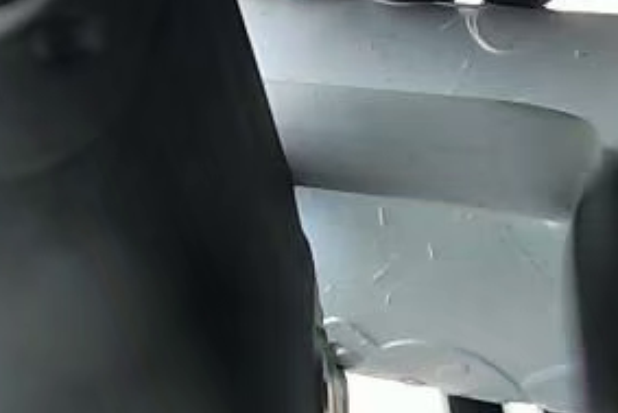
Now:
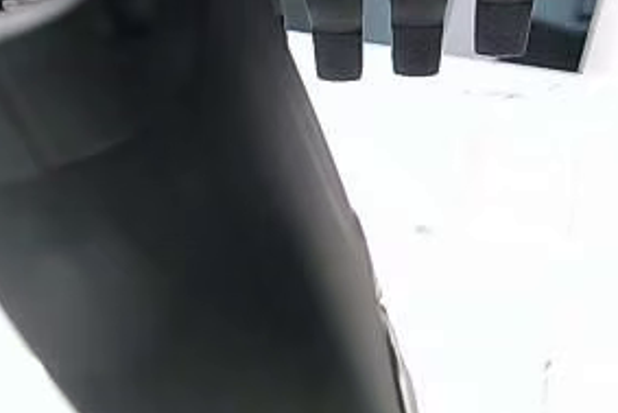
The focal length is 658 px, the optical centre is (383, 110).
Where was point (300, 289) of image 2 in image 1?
on the gripper
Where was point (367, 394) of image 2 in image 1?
on the gripper
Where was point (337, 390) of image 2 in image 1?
on the gripper
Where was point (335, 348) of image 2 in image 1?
on the gripper
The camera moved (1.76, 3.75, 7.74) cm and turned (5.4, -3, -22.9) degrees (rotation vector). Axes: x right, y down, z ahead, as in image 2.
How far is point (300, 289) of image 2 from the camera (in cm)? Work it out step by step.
Same point in image 1: it moves with the camera, so can't triangulate
Depth by eye ≈ 6.4 cm
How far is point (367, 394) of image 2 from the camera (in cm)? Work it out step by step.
Same point in image 1: it moves with the camera, so can't triangulate
Depth by eye ≈ 7.5 cm
